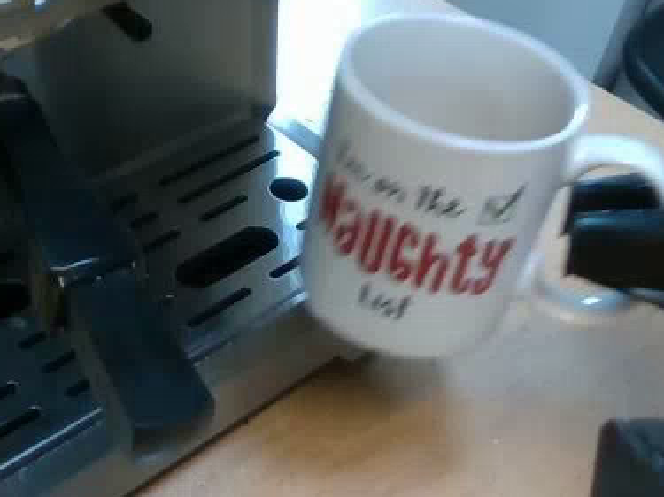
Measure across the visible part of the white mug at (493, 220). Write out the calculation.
Actual size ≈ 11.3 cm
Edges: (469, 347), (529, 36)
Size in the image = √((529 − 469)² + (347 − 36)²) = 317 px
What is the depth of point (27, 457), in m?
0.386
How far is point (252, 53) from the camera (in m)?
0.526
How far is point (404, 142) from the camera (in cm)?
33.5
